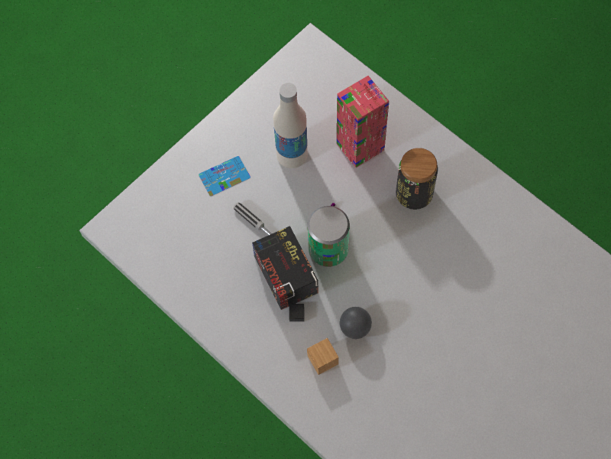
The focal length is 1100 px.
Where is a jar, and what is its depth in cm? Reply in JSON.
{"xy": [416, 178], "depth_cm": 194.4}
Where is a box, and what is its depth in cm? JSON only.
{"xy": [361, 121], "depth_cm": 194.0}
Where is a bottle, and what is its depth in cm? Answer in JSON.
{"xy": [290, 128], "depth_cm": 196.3}
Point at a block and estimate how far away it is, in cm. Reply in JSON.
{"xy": [296, 312], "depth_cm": 195.7}
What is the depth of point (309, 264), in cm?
194.3
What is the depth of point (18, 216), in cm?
284.5
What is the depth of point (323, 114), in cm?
214.2
